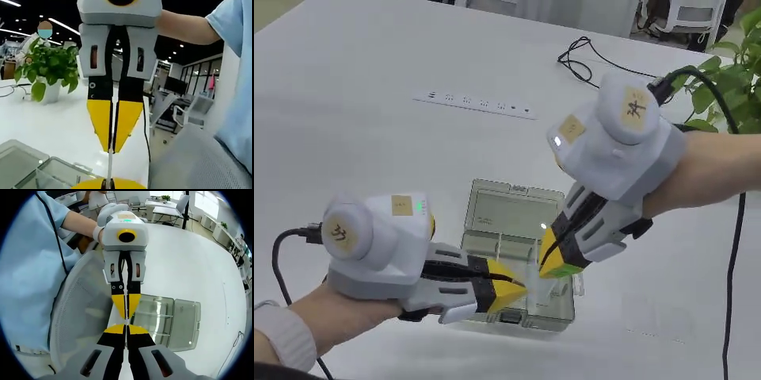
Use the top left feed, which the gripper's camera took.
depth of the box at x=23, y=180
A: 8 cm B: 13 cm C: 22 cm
B

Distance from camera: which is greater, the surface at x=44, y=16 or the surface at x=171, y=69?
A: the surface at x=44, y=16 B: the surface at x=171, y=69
B

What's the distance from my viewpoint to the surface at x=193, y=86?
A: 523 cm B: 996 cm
A

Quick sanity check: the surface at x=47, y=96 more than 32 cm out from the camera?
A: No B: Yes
B

